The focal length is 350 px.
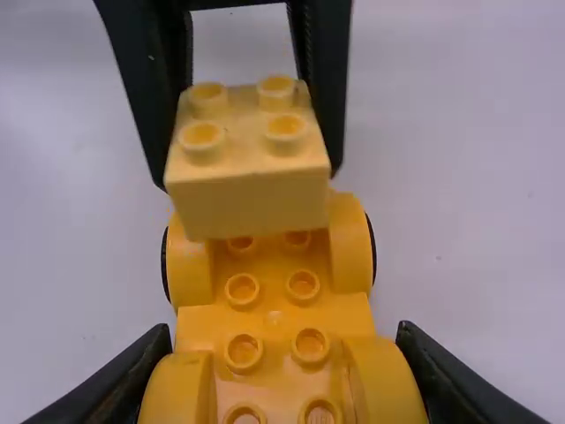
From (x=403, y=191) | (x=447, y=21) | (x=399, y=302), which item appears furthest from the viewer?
(x=447, y=21)

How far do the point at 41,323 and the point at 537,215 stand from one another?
0.605 feet

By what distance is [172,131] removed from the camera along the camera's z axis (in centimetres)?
7.6

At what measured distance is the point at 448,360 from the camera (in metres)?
0.070

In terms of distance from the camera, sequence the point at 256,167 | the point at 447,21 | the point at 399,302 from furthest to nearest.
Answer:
the point at 447,21 → the point at 399,302 → the point at 256,167

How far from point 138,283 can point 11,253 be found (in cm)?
5.4

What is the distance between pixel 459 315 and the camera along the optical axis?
0.361 feet

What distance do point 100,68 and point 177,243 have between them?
0.189 m

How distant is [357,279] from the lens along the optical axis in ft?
0.316

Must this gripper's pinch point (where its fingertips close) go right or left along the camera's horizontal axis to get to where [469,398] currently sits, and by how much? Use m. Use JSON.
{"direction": "right", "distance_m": 0.030}

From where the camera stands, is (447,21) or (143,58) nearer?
(143,58)

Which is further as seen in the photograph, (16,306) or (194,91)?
(16,306)

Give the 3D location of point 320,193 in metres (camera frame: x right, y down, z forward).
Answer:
(0.008, -0.005, 0.074)

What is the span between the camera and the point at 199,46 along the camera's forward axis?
242mm

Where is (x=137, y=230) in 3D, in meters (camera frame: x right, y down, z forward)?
(-0.057, 0.006, 0.135)

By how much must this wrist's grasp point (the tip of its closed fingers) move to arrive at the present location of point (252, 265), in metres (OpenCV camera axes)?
(-0.010, -0.021, 0.006)

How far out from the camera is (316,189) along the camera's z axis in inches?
2.88

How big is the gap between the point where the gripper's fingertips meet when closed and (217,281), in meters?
0.026

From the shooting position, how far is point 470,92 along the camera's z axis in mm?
195

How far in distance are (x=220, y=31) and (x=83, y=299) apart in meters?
0.218

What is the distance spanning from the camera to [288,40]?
0.245m

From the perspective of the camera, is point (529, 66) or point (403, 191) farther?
point (529, 66)

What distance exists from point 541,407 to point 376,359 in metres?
0.056

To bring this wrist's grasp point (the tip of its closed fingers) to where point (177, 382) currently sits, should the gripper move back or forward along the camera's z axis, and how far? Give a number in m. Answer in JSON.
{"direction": "back", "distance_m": 0.024}

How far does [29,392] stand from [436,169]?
16.8 centimetres

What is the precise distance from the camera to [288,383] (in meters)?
0.081

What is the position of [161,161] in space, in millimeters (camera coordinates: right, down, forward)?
(-27, -12, 77)
